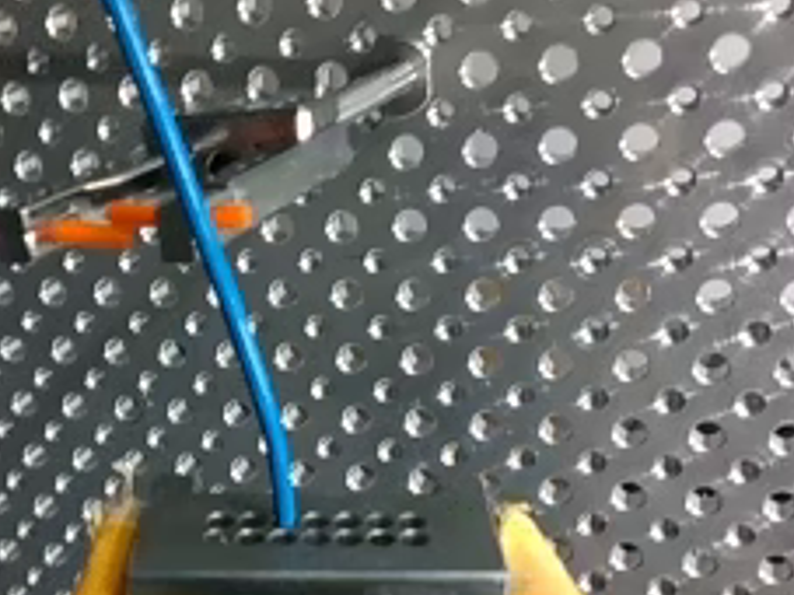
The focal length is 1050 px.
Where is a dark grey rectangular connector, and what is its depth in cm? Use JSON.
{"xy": [372, 582], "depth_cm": 10.9}
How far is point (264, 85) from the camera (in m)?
0.292
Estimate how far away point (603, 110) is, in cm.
26.8
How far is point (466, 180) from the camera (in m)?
0.284
